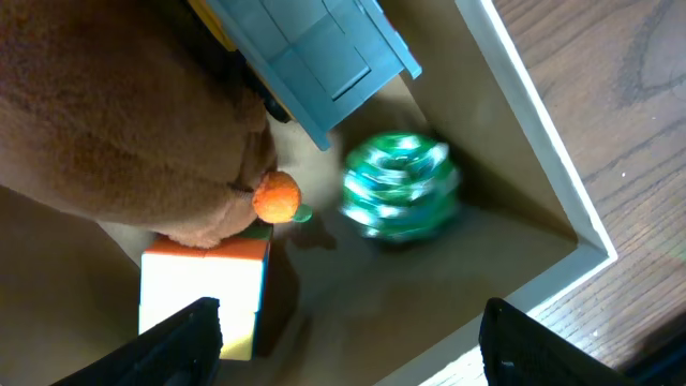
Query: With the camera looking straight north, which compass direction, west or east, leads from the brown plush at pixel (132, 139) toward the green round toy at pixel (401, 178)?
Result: east
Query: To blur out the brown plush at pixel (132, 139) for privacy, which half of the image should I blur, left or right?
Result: left
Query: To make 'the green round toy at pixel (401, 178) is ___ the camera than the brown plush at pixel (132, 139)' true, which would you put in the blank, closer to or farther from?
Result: farther from
